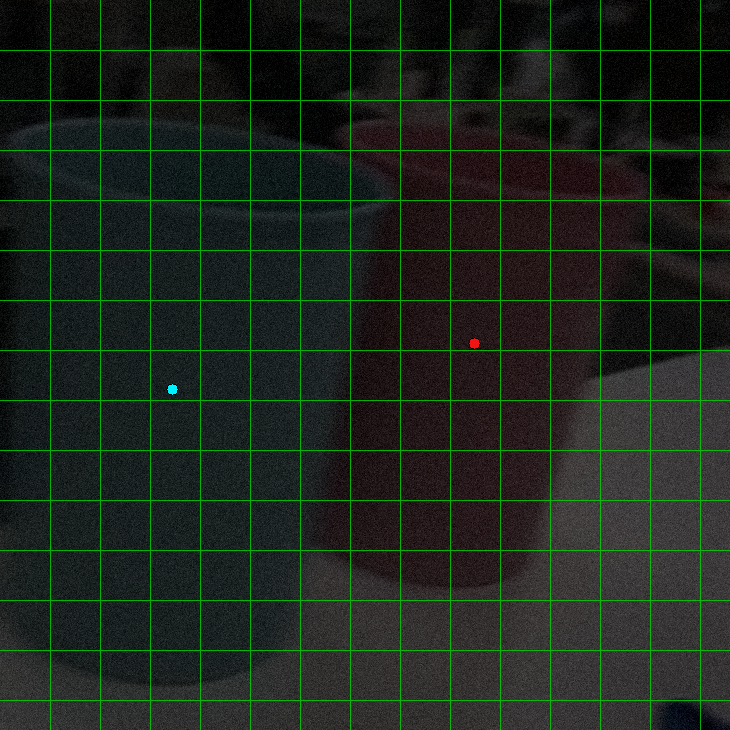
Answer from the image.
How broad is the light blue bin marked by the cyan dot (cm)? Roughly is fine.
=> I'd estimate 14 cm.
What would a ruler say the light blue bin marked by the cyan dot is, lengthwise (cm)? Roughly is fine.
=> 27 cm, roughly.
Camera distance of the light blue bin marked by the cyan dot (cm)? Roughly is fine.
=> 44 cm, roughly.
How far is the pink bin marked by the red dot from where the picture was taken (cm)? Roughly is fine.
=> Roughly 55 cm.
